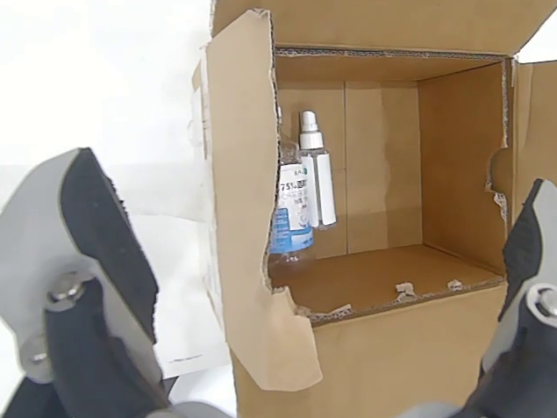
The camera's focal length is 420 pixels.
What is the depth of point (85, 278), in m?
0.084
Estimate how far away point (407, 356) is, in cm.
36.8
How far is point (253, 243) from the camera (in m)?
0.235
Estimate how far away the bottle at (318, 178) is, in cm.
48.6
